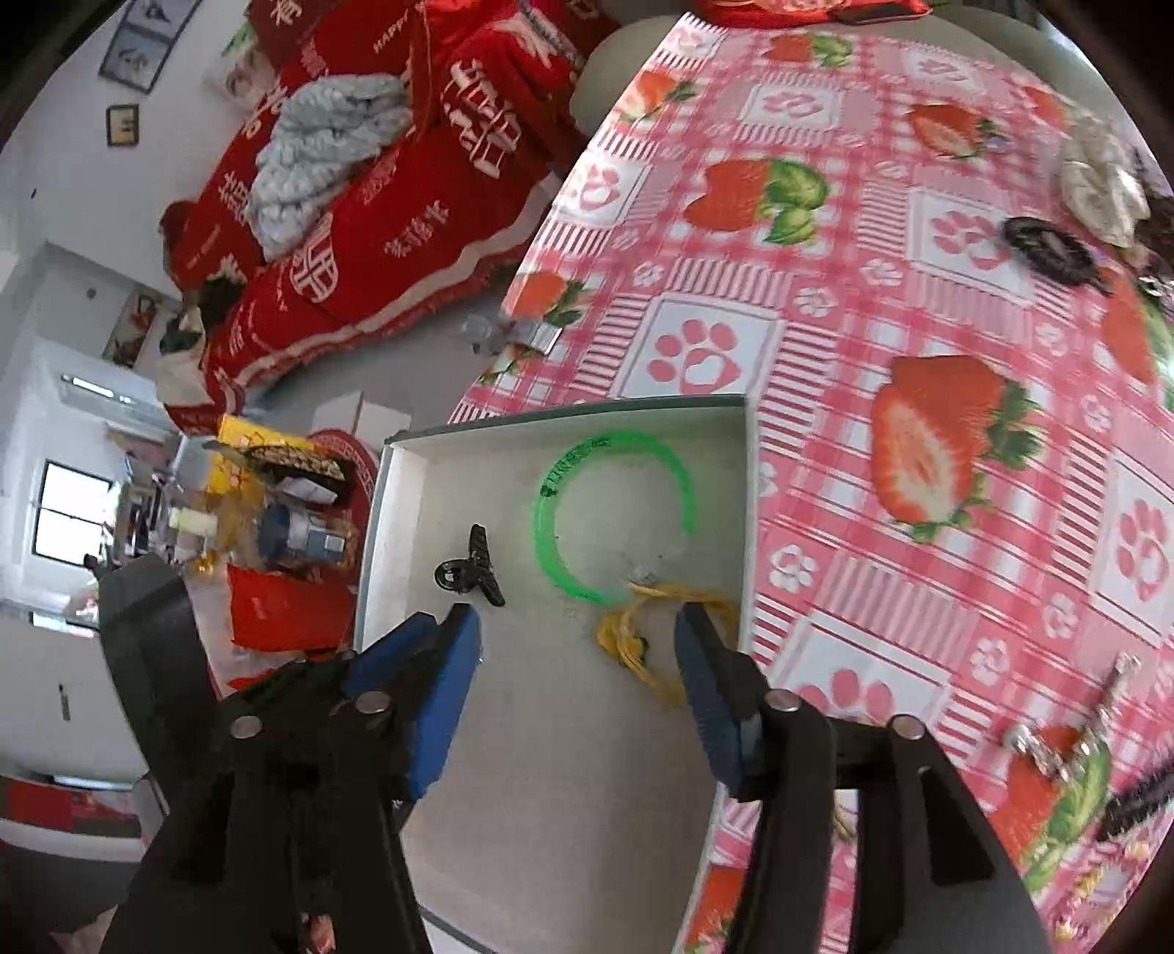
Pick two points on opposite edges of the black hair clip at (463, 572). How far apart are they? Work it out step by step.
True size ≈ 3.0 cm
Edge pixels: (435, 580), (491, 565)
Size in pixels = √((491 - 435)² + (580 - 565)²) = 58 px
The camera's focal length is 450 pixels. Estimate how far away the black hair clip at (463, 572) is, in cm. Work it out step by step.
Distance = focal length · true size / size in pixels = 450 · 3.0 / 58 = 23.3 cm
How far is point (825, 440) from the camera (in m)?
0.166
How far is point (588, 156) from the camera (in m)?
0.259
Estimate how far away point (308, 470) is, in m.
0.605
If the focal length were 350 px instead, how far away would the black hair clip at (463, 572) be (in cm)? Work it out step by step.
Distance = focal length · true size / size in pixels = 350 · 3.0 / 58 = 18.1 cm
